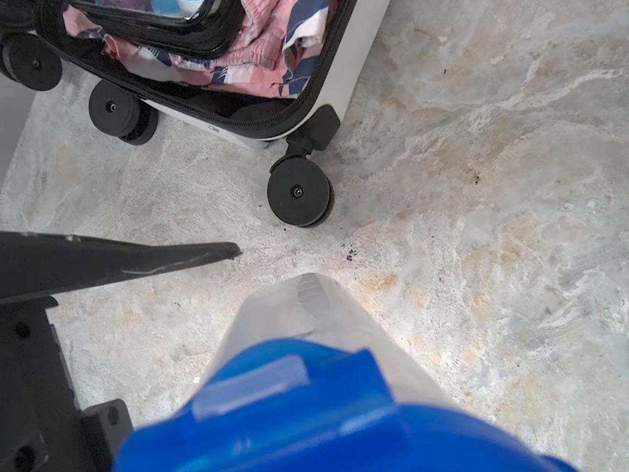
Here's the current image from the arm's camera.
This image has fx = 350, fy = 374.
What's the grasp width for the wheel at pixel x=298, y=189? [centimeters] No need to be exact. Return JSON.
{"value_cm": 6}
If you measured from the camera, would the wheel at pixel x=298, y=189 or the blue lid be closer? Return JSON.
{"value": "blue lid"}
